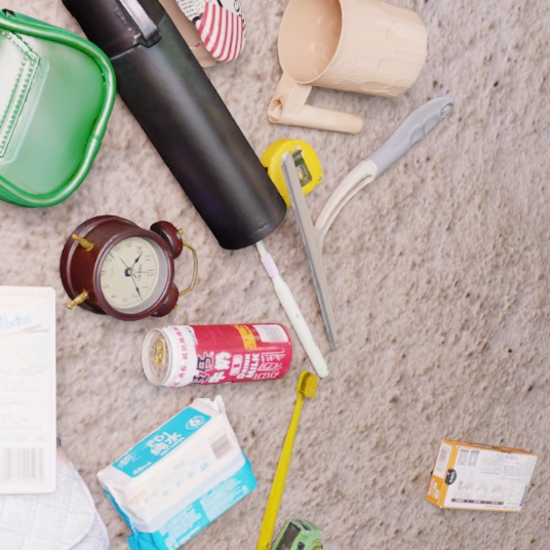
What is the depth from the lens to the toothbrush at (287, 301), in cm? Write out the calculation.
Edge pixels: (258, 242), (325, 377)
True span parallel to the image plane ~ 14.2 cm
Span in pixels = sqrt((325 - 258)**2 + (377 - 242)**2) = 151 px
Focal length ~ 940 px
Distance from the camera = focal length * true span / span in pixels = 940 * 14.2 / 151 = 88.4 cm
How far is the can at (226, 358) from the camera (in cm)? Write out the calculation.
Edge pixels: (141, 356), (293, 353)
True span parallel to the image plane ~ 13.5 cm
Span in pixels = sqrt((293 - 141)**2 + (356 - 353)**2) = 152 px
Distance from the camera = focal length * true span / span in pixels = 940 * 13.5 / 152 = 83.5 cm
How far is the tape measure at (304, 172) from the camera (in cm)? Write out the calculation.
Edge pixels: (277, 140), (309, 193)
True span parallel to the image plane ~ 5.6 cm
Span in pixels = sqrt((309 - 277)**2 + (193 - 140)**2) = 62 px
Distance from the camera = focal length * true span / span in pixels = 940 * 5.6 / 62 = 84.9 cm
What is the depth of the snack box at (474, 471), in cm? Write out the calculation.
Edge pixels: (431, 471), (529, 483)
True span parallel to the image plane ~ 11.6 cm
Span in pixels = sqrt((529 - 431)**2 + (483 - 471)**2) = 99 px
Distance from the camera = focal length * true span / span in pixels = 940 * 11.6 / 99 = 110.1 cm
